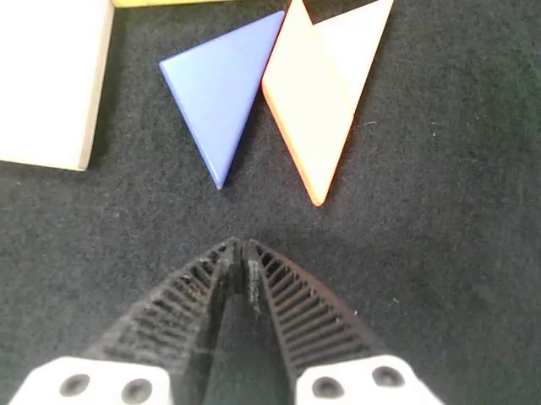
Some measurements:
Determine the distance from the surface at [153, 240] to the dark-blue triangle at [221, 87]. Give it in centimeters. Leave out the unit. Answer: 6
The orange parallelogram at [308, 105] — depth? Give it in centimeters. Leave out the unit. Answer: 13
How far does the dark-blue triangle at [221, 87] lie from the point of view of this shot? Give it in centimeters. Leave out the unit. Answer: 13
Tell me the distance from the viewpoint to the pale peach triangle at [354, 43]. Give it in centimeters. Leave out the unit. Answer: 14
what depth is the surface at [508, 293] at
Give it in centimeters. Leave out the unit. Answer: 14
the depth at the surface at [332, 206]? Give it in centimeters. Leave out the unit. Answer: 14
